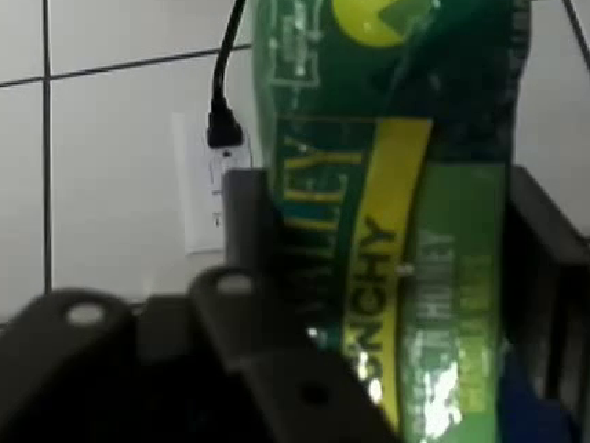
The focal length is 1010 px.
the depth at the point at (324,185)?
about 145 mm
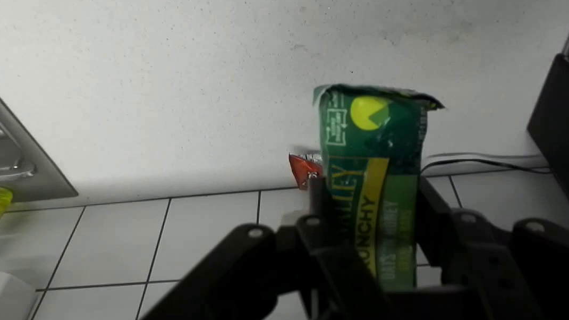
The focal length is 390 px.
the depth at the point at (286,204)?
about 825 mm
